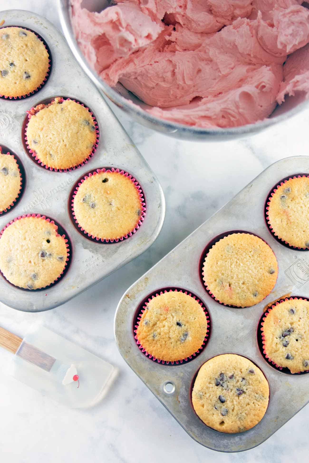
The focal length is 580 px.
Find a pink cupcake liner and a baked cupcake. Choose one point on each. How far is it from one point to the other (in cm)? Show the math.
Pink cupcake liner: at (205, 256), depth ≈ 53.3 cm
Baked cupcake: at (230, 393), depth ≈ 51.6 cm
Difference across the image ≈ 12.4 cm
Depth difference = 53.3 - 51.6 = 1.7 cm
Distance = sqrt(difference across the image^2 + depth difference^2) = sqrt(12.4^2 + 1.7^2) = 12.5 cm
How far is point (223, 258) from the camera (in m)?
0.53
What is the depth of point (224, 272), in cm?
52.4
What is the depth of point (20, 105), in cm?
54.2
